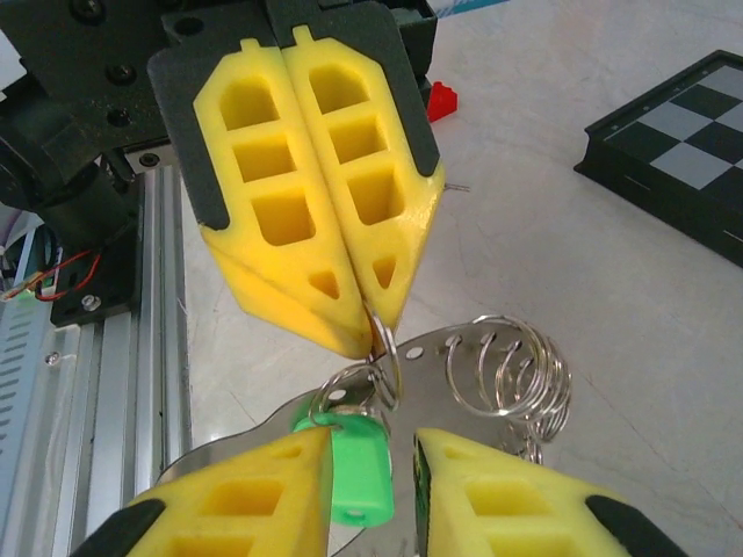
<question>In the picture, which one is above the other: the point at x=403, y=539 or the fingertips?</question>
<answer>In the picture, the fingertips are above the point at x=403, y=539.</answer>
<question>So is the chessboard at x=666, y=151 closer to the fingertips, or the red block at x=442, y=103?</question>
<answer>The answer is the chessboard.</answer>
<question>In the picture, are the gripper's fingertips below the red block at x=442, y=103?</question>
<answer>Yes.</answer>
